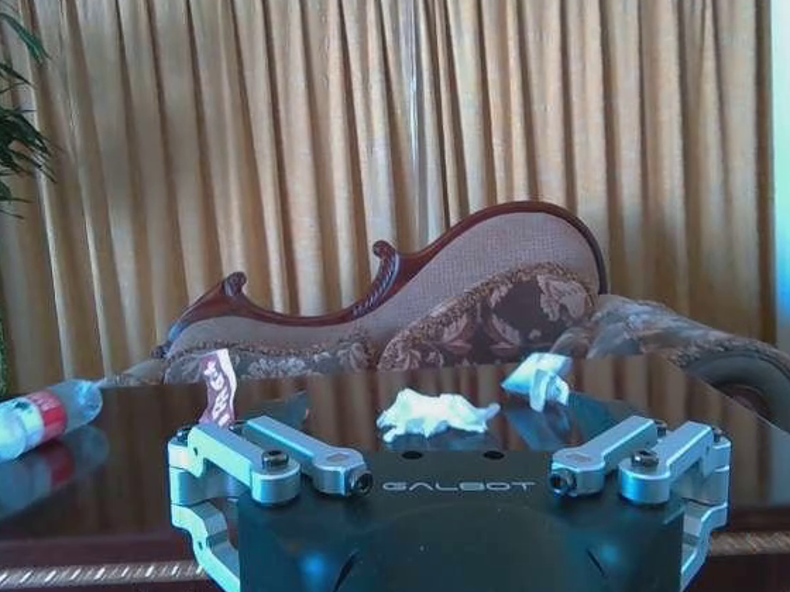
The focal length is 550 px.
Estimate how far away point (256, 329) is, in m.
2.034
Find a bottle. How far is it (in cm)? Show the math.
Location: (31, 422)
Endpoints: (21, 396), (39, 444)
Apparent span = sqrt((39 - 21)^2 + (444 - 396)^2) = 51 px
Physical span: about 6.0 cm
Distance = focal length * physical span / apparent span = 550 * 6.0 / 51 = 64.7 cm
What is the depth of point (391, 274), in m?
2.082
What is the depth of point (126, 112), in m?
2.556
